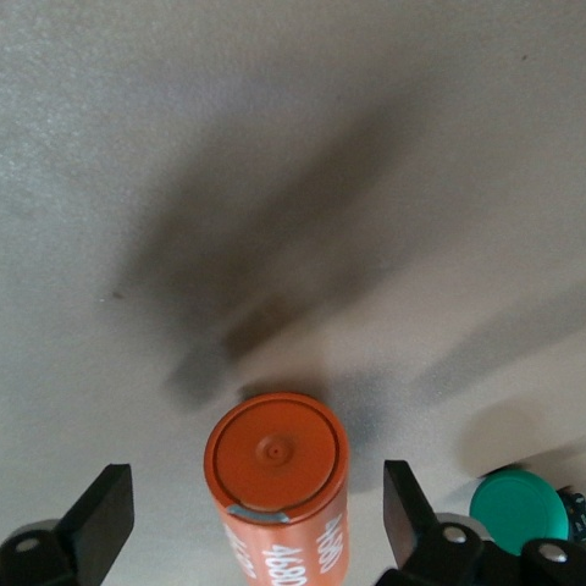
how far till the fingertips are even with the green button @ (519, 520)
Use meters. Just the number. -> 0.018
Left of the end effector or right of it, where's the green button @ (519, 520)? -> right
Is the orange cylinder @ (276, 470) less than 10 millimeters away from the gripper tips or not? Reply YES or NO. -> NO
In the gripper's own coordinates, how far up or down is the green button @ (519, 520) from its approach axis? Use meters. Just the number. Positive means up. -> -0.027
